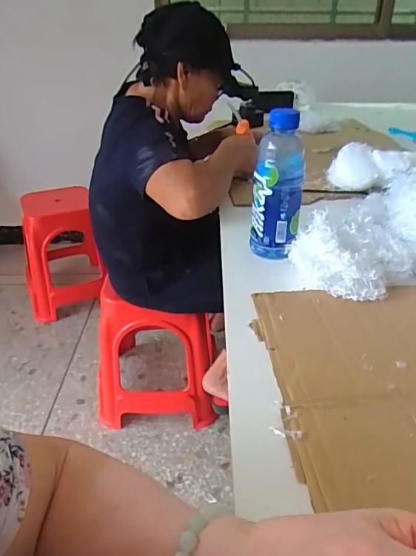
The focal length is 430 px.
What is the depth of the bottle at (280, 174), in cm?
61.5
